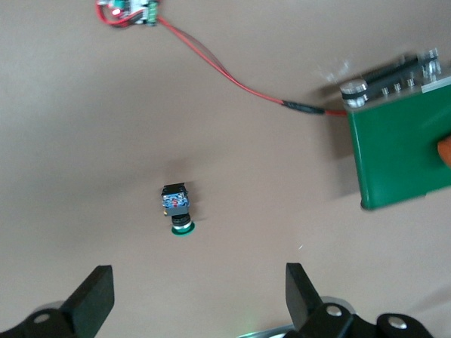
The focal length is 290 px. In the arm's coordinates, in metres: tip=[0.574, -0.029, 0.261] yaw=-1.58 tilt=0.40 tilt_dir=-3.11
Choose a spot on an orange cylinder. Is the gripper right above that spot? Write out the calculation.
Orange cylinder: at (448, 147)
Where the gripper would land: (208, 114)
Gap right in the image ≈ 0.286 m
Gap up in the image ≈ -0.020 m
Image right, in the arm's axes = (cos(yaw), sin(yaw)) = (cos(-1.58), sin(-1.58)) = (-0.009, -1.000)
Image up, in the arm's axes = (-sin(yaw), cos(yaw)) = (1.000, -0.009)
Move = gap right * image right + gap up * image up = 0.286 * (-0.009, -1.000) + (-0.020) * (1.000, -0.009) = (-0.023, -0.286) m
New position = tip + move = (0.574, -0.029) + (-0.023, -0.286) = (0.551, -0.315) m
Distance to move = sqrt((-0.023)^2 + (-0.286)^2) = 0.287 m
Lined up (within 0.02 m)? 0.287 >= 0.02, so no
